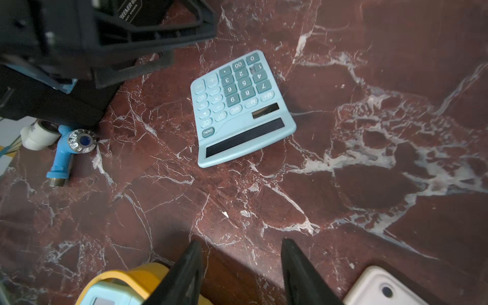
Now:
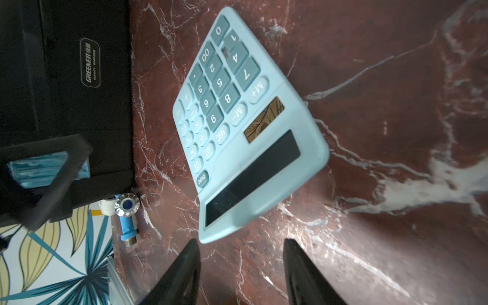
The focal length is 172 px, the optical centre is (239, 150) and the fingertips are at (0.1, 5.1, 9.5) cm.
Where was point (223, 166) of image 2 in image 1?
[229, 127]
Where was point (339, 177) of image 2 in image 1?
[289, 154]
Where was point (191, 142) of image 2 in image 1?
[206, 107]
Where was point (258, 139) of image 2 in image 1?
[260, 118]
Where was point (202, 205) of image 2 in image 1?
[202, 148]
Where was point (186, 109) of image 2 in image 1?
[208, 87]
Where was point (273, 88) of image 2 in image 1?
[276, 98]
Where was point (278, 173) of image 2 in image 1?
[268, 133]
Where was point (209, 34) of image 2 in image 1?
[244, 56]
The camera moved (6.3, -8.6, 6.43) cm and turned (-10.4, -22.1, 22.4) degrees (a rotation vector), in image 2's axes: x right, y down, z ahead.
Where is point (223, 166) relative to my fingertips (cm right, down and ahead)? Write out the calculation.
Same point in image 1: (229, 127)
Lens distortion: small
With the camera's turn undone = (229, 127) rotated by (10.4, 22.1, -22.4) degrees = (281, 85)
Shift in y = 85 - 166 = -81 px
Pixels from centre = 85 - 150 = -65 px
Depth = (focal length · move down - pixels from centre · move ahead) / shift = (172 · (-8.6) - (-65) · 6.43) / (-81) = (-1479.2 - (-417.95)) / (-81) = -1061.25 / (-81) = 13.1 cm
Right of the camera = (x - centre x) · depth / focal length = (223 - 239) · 13.1 / 172 = -1.2 cm
Down from the camera = (y - centre y) · depth / focal length = (166 - 150) · 13.1 / 172 = 1.2 cm
Offset = (right, down, depth) - fingertips = (-1.2, 1.2, 13.1) - (0.1, 5.1, 9.5) = (-1.3, -3.9, 3.6) cm
Between the fingers? no
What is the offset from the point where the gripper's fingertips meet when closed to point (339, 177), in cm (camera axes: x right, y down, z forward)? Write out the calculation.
Same point in image 1: (289, 154)
Lens distortion: small
With the camera's turn undone = (289, 154) rotated by (10.4, 22.1, -22.4) degrees = (366, 81)
Shift in y = 81 - 177 = -96 px
Pixels from centre = 81 - 150 = -69 px
Depth = (focal length · move down - pixels from centre · move ahead) / shift = (172 · (-8.6) - (-69) · 6.43) / (-96) = (-1479.2 - (-443.67)) / (-96) = -1035.53 / (-96) = 10.8 cm
Right of the camera = (x - centre x) · depth / focal length = (339 - 239) · 10.8 / 172 = 6.3 cm
Down from the camera = (y - centre y) · depth / focal length = (177 - 150) · 10.8 / 172 = 1.7 cm
Offset = (right, down, depth) - fingertips = (6.3, 1.7, 10.8) - (0.1, 5.1, 9.5) = (6.2, -3.4, 1.3) cm
Between the fingers? no
